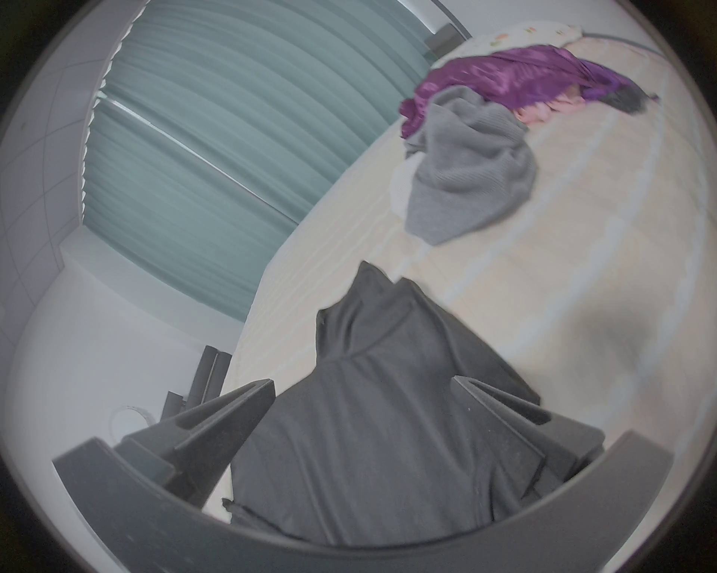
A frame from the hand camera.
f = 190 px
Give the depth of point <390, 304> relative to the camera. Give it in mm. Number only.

222

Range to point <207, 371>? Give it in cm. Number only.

163.9

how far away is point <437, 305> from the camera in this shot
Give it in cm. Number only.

17.9

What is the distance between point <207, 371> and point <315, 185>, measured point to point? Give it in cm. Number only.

212.3

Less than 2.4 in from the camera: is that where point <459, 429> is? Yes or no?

No

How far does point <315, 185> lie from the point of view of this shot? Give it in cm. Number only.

130.7

